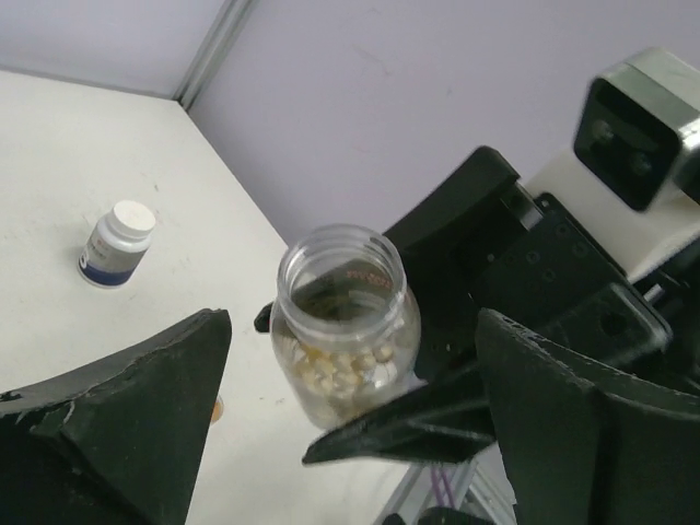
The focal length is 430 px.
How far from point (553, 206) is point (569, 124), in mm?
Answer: 407 mm.
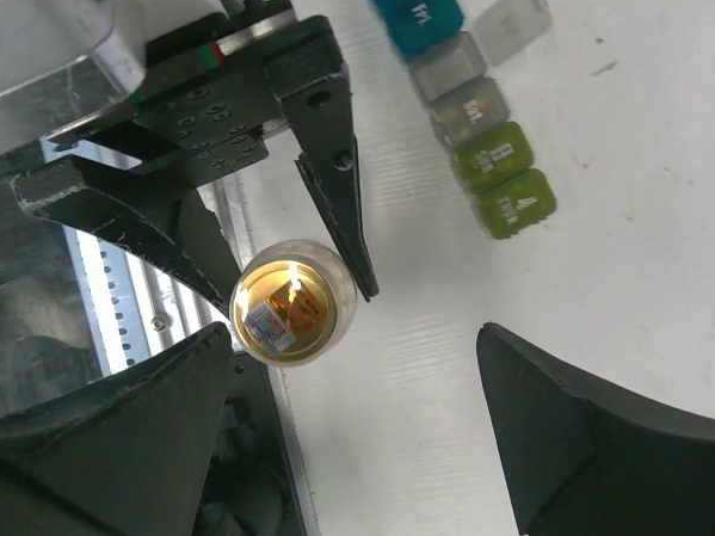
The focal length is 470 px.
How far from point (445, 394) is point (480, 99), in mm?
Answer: 182 mm.
